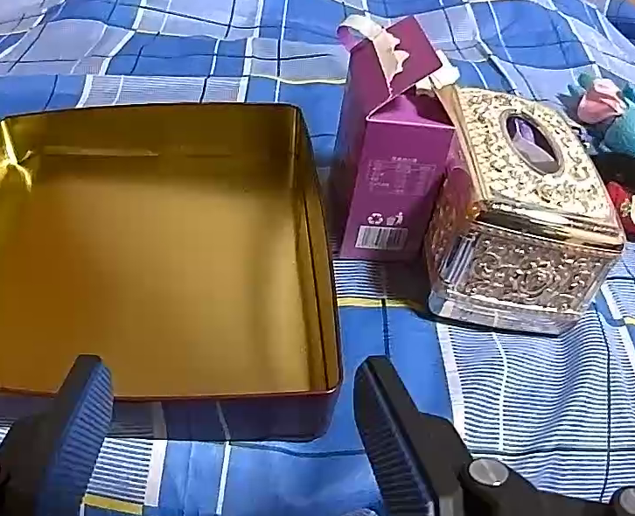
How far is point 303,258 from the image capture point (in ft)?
1.28

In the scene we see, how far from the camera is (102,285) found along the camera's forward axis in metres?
0.36

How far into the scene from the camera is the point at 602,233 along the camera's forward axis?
11.95 inches

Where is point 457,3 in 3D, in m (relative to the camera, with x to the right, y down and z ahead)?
(0.244, -0.410, 0.799)

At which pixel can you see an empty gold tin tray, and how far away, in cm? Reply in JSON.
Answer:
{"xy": [122, 251], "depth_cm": 38.3}

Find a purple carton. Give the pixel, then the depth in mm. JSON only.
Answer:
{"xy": [387, 162], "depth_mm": 335}

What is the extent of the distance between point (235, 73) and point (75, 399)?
544mm

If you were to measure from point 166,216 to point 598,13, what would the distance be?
3.245 feet

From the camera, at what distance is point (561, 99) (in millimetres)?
652

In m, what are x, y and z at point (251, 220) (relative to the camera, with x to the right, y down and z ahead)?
(-0.051, -0.029, 0.418)

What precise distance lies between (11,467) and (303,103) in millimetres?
518

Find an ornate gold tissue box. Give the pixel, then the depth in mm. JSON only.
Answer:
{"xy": [519, 214], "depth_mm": 302}

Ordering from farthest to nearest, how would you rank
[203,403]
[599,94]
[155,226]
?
1. [599,94]
2. [155,226]
3. [203,403]

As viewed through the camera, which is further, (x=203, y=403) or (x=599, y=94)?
(x=599, y=94)

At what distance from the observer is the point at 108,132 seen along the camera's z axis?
44.8cm

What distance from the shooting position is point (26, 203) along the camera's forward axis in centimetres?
41.4

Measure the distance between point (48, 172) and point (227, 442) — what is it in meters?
0.31

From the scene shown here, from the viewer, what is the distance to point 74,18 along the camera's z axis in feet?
2.17

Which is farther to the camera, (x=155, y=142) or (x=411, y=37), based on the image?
(x=155, y=142)

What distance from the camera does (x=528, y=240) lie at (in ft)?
1.00
